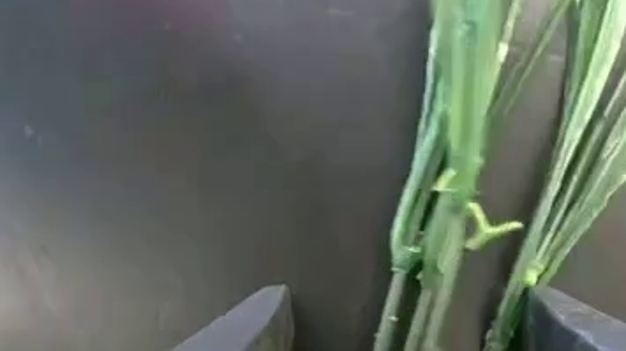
Looking at the image, how far left or right of the fingertips is the stem at pixel (385, 337)?
Maybe 0.6 cm left.
